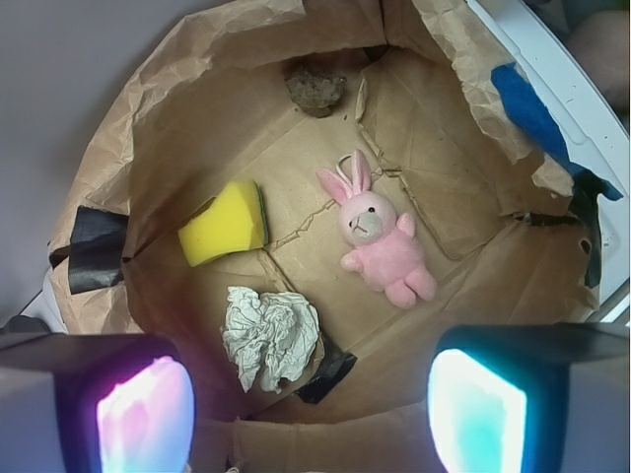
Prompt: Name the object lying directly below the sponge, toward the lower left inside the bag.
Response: Crumpled white paper

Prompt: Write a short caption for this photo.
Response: Assorted items in a brown paper bag

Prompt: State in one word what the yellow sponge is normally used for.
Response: Cleaning

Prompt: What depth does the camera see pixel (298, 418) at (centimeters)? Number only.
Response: 22.6

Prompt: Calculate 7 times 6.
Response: 42

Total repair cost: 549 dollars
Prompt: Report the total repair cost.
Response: 549 dollars

